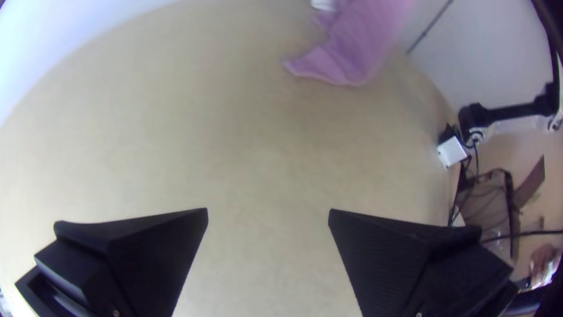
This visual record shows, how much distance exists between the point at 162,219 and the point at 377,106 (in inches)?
14.79

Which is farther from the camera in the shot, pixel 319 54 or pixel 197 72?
pixel 319 54

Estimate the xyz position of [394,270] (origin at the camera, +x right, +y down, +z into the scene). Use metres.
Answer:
(0.039, 0.037, 0.054)

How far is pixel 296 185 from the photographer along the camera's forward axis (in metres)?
0.239

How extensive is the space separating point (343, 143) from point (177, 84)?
0.821ft

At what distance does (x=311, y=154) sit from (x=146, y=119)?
21.8 centimetres

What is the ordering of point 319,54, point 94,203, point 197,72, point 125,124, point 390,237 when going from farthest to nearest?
point 319,54 → point 197,72 → point 125,124 → point 94,203 → point 390,237

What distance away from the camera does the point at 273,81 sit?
29.5 cm

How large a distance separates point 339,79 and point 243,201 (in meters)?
0.269

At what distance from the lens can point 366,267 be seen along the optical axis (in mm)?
72

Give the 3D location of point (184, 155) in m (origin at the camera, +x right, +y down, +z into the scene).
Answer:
(-0.109, -0.004, 0.215)

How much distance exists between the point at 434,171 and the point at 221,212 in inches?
15.59

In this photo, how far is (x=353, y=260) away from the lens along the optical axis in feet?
0.271

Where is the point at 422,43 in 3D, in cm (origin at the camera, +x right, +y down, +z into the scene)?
(87.9, -69.9, 89.1)

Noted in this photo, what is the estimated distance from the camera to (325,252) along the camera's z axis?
0.216m

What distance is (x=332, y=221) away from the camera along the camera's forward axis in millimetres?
107

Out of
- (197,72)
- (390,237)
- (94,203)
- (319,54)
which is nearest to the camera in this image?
(390,237)

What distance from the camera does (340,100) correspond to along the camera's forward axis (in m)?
0.320

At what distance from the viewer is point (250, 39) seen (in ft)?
1.076

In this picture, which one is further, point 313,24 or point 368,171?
point 313,24

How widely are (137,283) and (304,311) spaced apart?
0.205 m

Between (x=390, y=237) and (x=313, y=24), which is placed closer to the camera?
(x=390, y=237)

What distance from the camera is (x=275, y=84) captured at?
0.963ft
